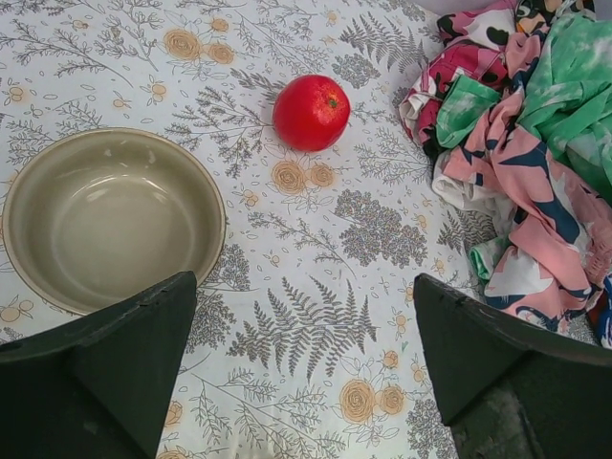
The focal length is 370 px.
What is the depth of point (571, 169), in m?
0.408
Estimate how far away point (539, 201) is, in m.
0.401
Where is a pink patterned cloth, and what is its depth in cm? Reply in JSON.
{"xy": [547, 279], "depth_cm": 40.0}
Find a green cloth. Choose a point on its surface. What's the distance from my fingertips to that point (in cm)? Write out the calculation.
Where the fingertips would meet: pixel (302, 281), depth ~ 14.9 cm
Green cloth: pixel (469, 99), depth ~ 47.9 cm
Ahead = object depth - fingertip depth = 47.9 - 14.9 = 33.0 cm
Right of the fingertips ~ 21.1 cm
Down from the fingertips ~ -19.2 cm
Total distance = sqrt(ahead**2 + right**2 + down**2) = sqrt(33.0**2 + 21.1**2 + (-19.2)**2) = 43.6 cm
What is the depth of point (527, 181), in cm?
40.4
